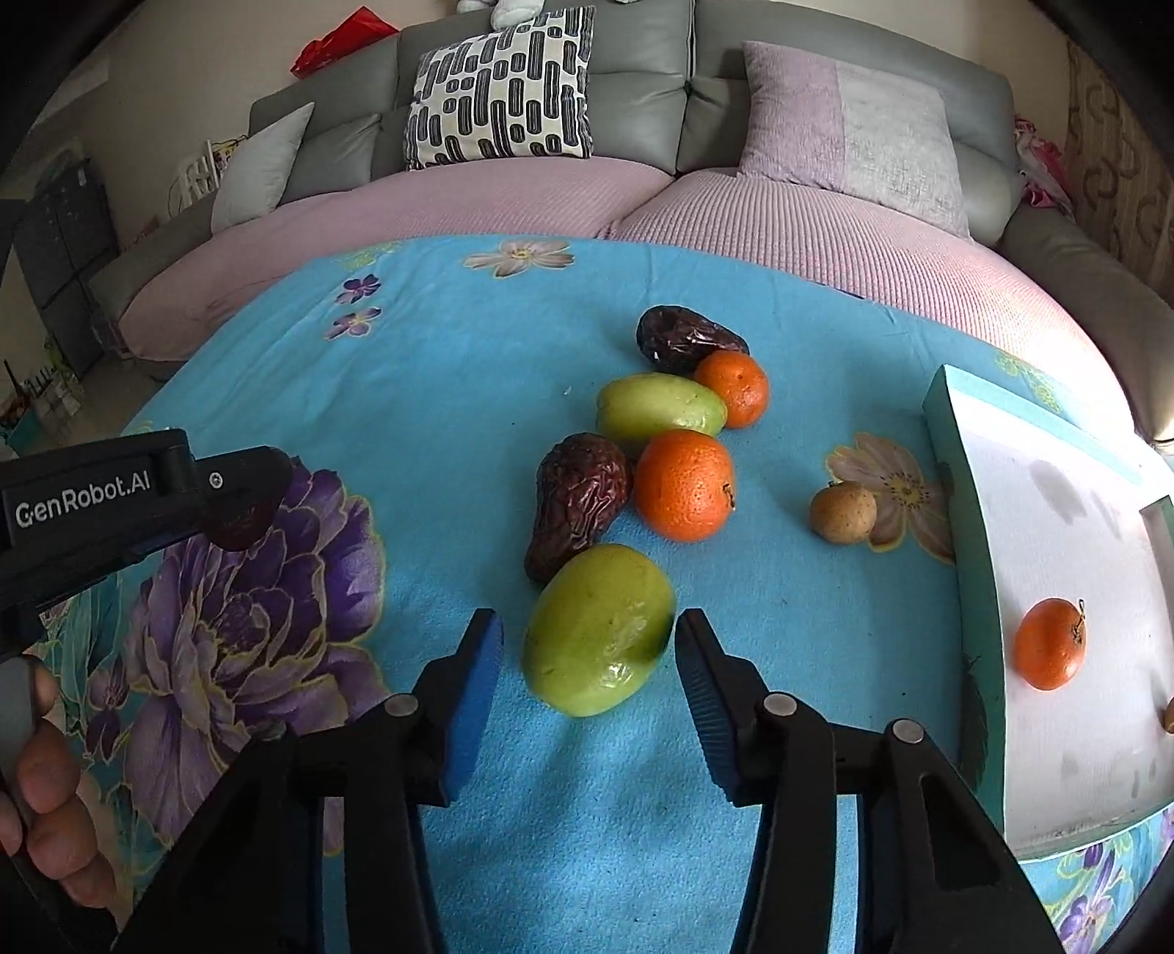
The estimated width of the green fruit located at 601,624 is 4 centimeters.
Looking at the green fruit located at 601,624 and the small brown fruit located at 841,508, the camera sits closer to the green fruit.
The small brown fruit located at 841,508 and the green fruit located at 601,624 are 10 centimeters apart.
